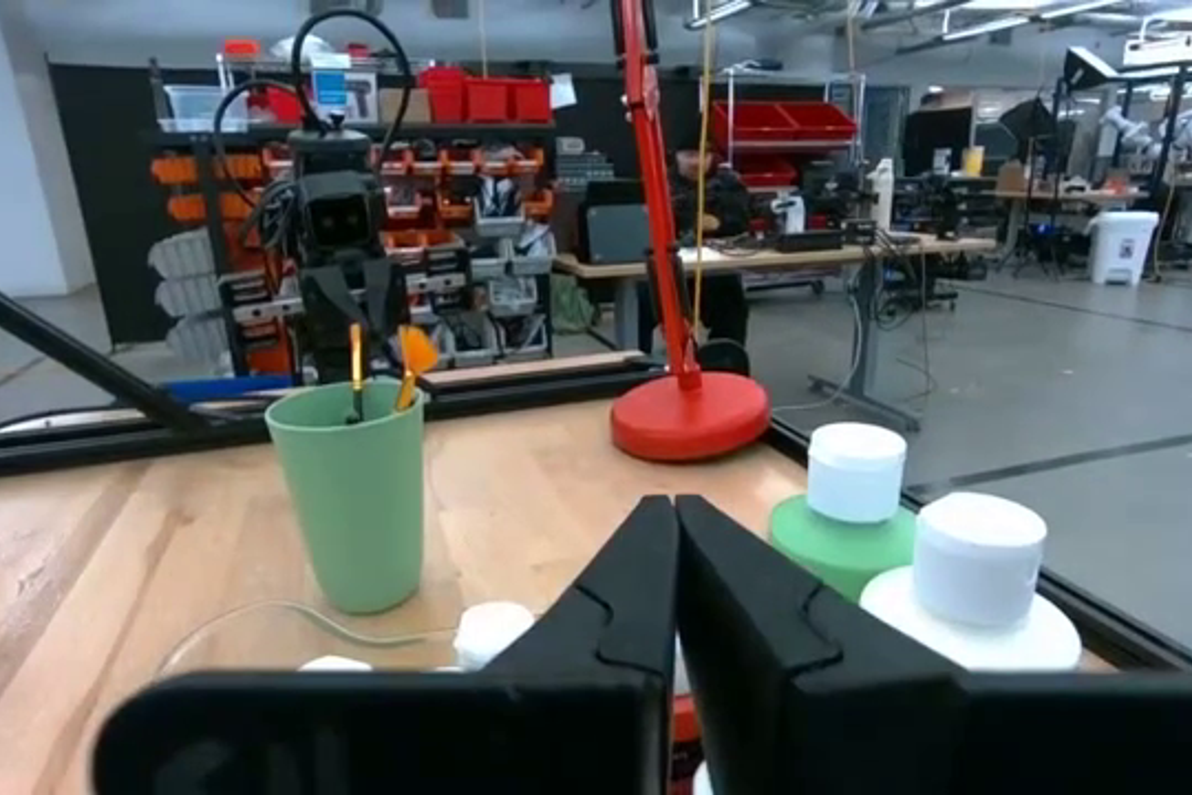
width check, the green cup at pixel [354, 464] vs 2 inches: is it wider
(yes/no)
Yes.

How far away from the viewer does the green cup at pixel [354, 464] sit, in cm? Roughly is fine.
It's 38 centimetres away.

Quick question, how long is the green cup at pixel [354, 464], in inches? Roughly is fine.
Roughly 5 inches at its longest.

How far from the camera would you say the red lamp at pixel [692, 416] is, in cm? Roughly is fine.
Its depth is about 63 centimetres.

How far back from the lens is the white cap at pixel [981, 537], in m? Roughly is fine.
Roughly 0.16 metres.

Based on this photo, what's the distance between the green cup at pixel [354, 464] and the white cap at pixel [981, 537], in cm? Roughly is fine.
The distance is about 31 centimetres.

